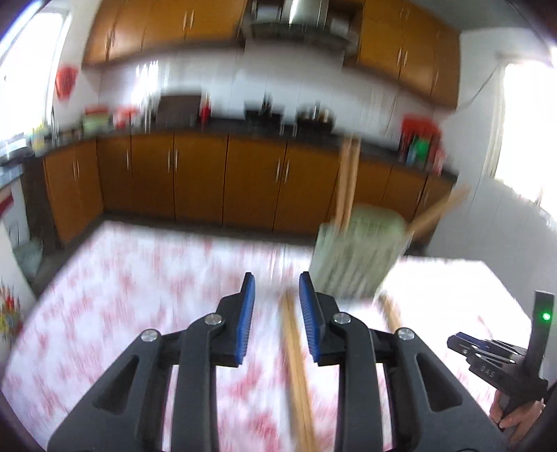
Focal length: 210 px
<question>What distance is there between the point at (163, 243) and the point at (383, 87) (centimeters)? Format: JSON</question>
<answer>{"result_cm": 218.8}</answer>
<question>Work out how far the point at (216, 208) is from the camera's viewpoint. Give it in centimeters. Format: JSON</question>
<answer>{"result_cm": 148.7}</answer>
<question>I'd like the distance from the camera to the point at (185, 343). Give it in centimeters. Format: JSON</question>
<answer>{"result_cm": 6.2}</answer>
